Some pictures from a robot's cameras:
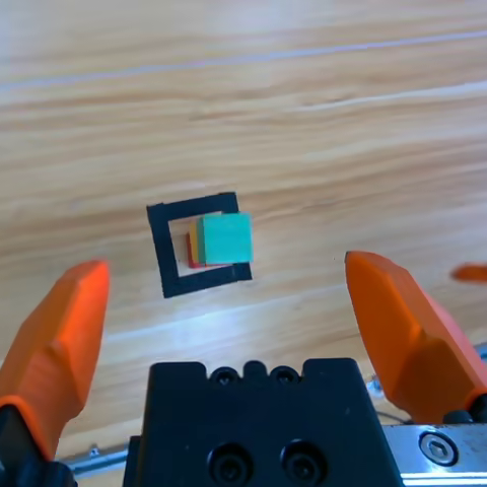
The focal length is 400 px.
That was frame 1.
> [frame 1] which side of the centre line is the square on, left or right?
left
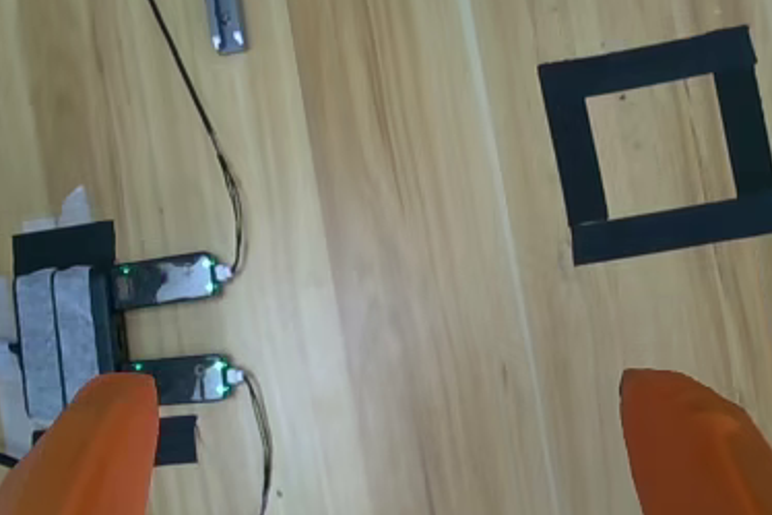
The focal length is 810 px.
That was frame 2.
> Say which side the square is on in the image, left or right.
right
